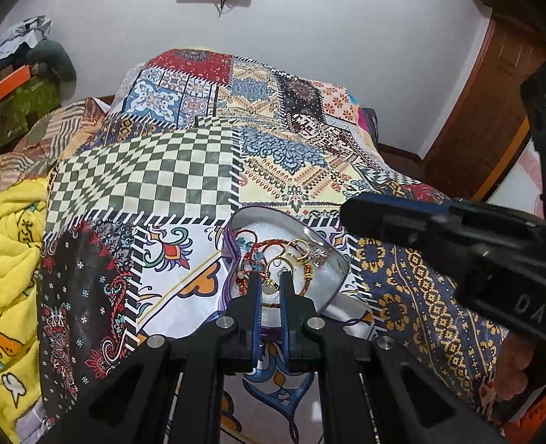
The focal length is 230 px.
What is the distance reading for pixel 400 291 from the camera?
8.01 inches

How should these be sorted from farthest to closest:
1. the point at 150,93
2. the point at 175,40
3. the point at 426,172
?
1. the point at 426,172
2. the point at 175,40
3. the point at 150,93

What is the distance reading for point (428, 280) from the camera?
221 mm

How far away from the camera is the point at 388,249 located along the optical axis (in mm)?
231

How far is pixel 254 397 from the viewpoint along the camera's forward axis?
109 mm

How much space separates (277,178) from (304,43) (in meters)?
1.318

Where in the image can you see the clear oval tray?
[335, 279]

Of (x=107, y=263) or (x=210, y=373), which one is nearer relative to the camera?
(x=210, y=373)

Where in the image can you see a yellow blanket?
[3,250]

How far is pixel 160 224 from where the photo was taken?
17.8cm

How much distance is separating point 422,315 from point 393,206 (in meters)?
0.186

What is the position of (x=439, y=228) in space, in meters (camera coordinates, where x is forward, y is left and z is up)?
(0.061, -0.056, -0.002)

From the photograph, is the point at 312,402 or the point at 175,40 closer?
the point at 312,402

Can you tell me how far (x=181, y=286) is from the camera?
0.147m

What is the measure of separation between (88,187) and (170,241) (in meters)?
0.139

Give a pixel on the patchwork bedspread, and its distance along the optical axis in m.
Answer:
(184,177), 0.201 m

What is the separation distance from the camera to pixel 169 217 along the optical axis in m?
0.185

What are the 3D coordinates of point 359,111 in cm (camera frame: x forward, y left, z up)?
(68.5, -30.4, 39.0)

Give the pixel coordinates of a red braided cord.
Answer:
(256,248)

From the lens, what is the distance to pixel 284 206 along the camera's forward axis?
0.216 metres

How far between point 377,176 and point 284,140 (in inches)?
6.12

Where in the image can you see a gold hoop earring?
(279, 269)
